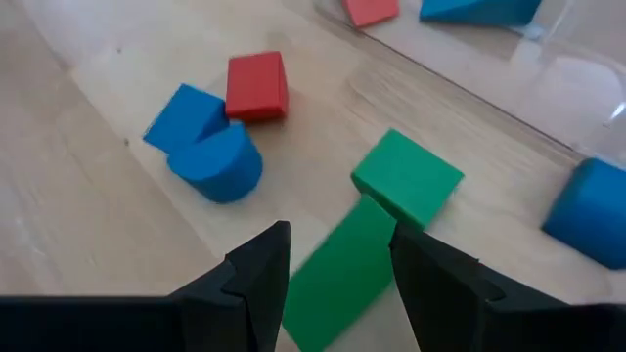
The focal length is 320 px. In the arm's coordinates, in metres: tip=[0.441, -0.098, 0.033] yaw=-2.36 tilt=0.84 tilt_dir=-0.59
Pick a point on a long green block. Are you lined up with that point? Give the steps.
Long green block: at (341, 264)
Spot straight below the gripper: (353, 246)
Error right in the picture ≈ -0.005 m
Error up in the picture ≈ -0.006 m
Picture right, in the arm's axes = (cos(yaw), sin(yaw)) = (cos(-2.36), sin(-2.36)) = (-0.710, -0.704)
Picture up, in the arm's axes = (-sin(yaw), cos(yaw)) = (0.704, -0.710)
Move = error right * picture right + error up * picture up = -0.005 * (-0.710, -0.704) + (-0.006) * (0.704, -0.710) = (-0.001, 0.008) m
Goal = tip + move = (0.441, -0.098) + (-0.001, 0.008) = (0.440, -0.090) m
Length of the move = sqrt((-0.001)^2 + 0.008^2) = 0.008 m
Lined up (within 0.02 m)? 0.008 < 0.02, so yes
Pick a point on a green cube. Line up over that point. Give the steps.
Green cube: at (406, 180)
Spot straight below the gripper: (353, 246)
Error right in the picture ≈ 0.024 m
Error up in the picture ≈ 0.026 m
Picture right, in the arm's axes = (cos(yaw), sin(yaw)) = (cos(-2.36), sin(-2.36)) = (-0.710, -0.704)
Picture up, in the arm's axes = (-sin(yaw), cos(yaw)) = (0.704, -0.710)
Move = error right * picture right + error up * picture up = 0.024 * (-0.710, -0.704) + 0.026 * (0.704, -0.710) = (0.001, -0.035) m
Goal = tip + move = (0.441, -0.098) + (0.001, -0.035) = (0.442, -0.133) m
Length of the move = sqrt(0.001^2 + (-0.035)^2) = 0.035 m
Lined up to begin with (within 0.02 m)? 0.035 >= 0.02, so no
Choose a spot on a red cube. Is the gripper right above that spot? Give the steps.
Red cube: at (256, 87)
Spot straight below the gripper: (353, 246)
Error right in the picture ≈ -0.046 m
Error up in the picture ≈ 0.083 m
Picture right, in the arm's axes = (cos(yaw), sin(yaw)) = (cos(-2.36), sin(-2.36)) = (-0.710, -0.704)
Picture up, in the arm's axes = (-sin(yaw), cos(yaw)) = (0.704, -0.710)
Move = error right * picture right + error up * picture up = -0.046 * (-0.710, -0.704) + 0.083 * (0.704, -0.710) = (0.091, -0.027) m
Goal = tip + move = (0.441, -0.098) + (0.091, -0.027) = (0.532, -0.125) m
Length of the move = sqrt(0.091^2 + (-0.027)^2) = 0.095 m
Lined up (within 0.02 m)? 0.095 >= 0.02, so no
